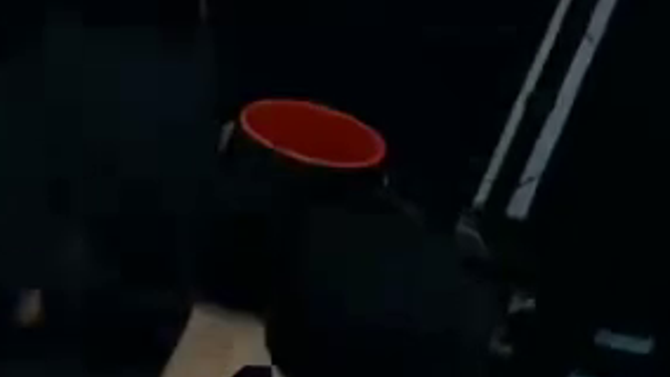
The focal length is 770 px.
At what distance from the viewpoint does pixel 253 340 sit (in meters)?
0.445

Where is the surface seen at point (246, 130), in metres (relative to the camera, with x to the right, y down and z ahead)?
(-0.051, -0.032, 0.440)

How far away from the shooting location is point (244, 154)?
438 millimetres

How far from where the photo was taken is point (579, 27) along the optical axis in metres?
1.154

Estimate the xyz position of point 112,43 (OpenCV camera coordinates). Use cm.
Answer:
(-3.2, -2.0, 10.9)

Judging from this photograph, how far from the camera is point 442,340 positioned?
12.4 cm

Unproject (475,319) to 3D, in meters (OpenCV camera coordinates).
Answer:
(0.023, 0.022, 0.129)

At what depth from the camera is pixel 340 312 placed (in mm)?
124

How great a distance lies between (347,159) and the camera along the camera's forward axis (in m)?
0.470

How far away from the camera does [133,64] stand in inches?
4.34

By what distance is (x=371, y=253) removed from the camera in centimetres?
13.3

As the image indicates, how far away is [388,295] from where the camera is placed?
127mm
